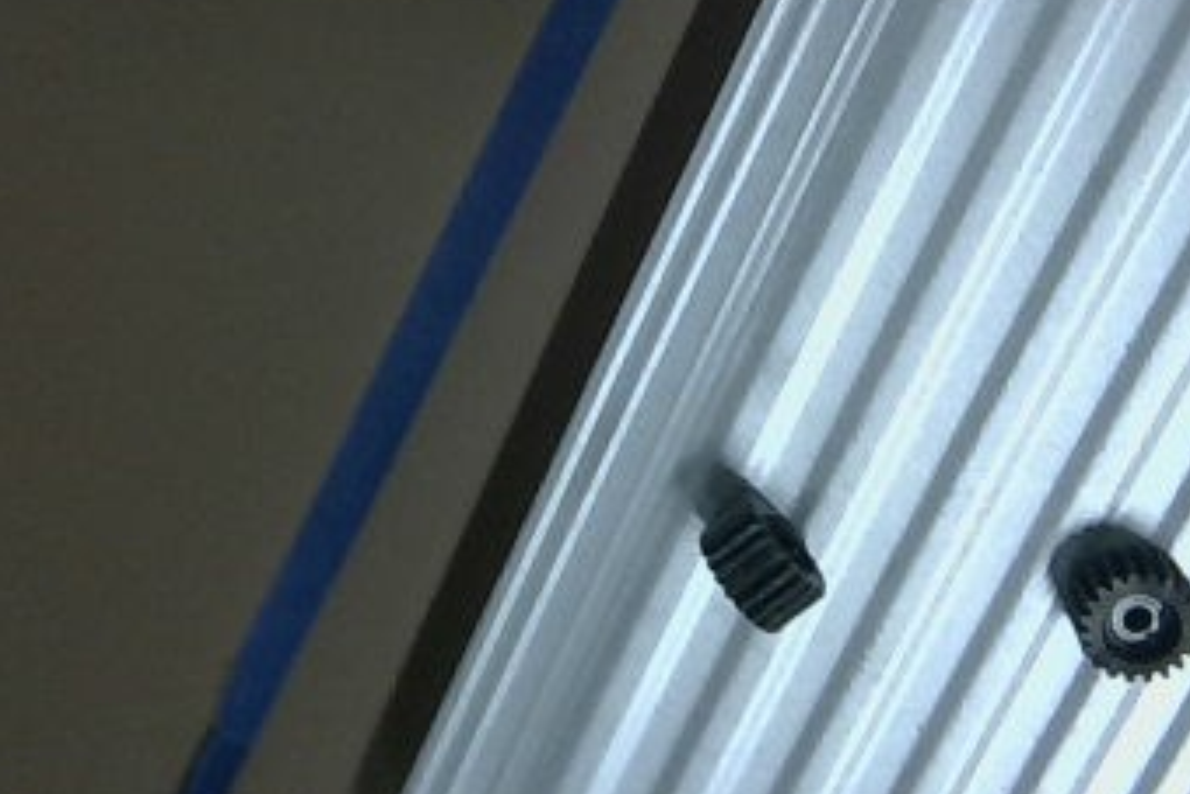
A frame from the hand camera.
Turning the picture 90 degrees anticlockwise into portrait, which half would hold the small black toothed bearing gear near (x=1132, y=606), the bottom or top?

top

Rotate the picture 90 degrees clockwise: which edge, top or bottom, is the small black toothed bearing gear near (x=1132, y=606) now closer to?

bottom

